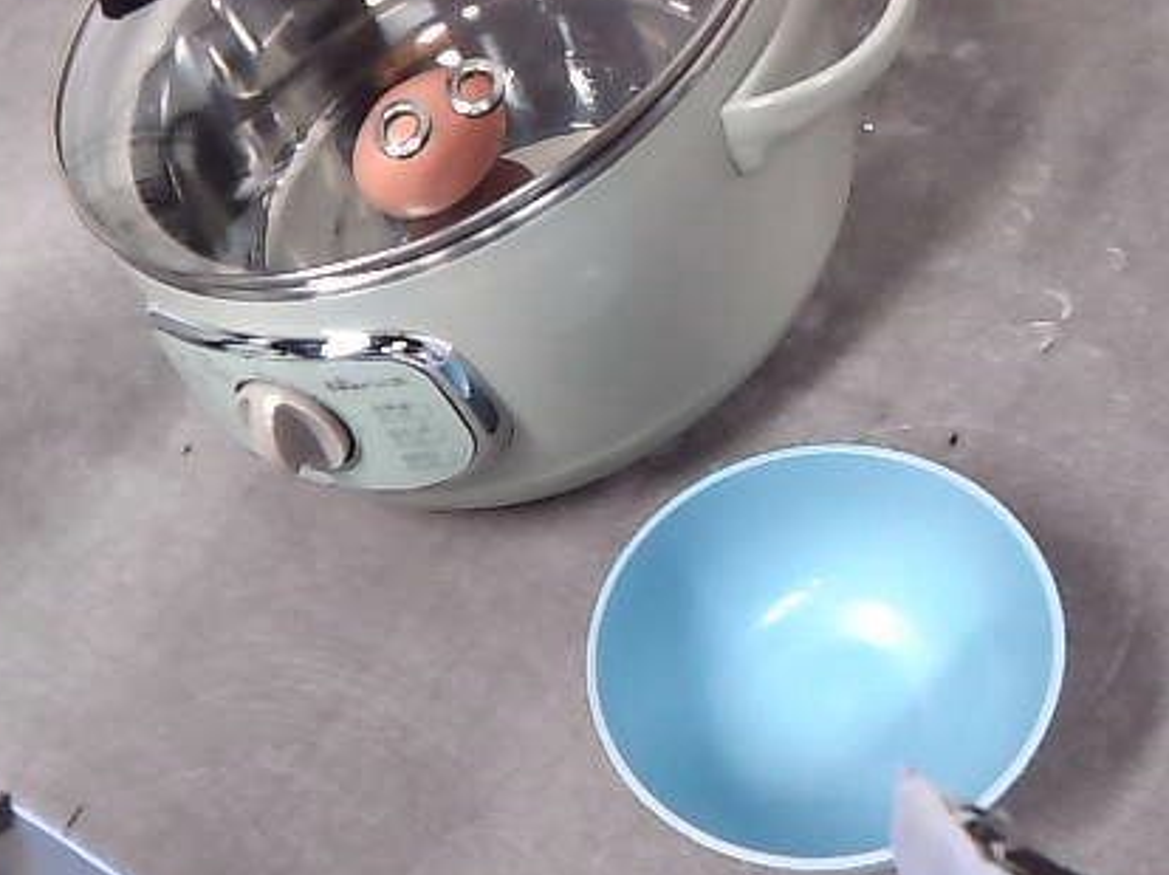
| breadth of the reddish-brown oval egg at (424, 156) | 4cm |
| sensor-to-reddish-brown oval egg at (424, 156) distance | 43cm |
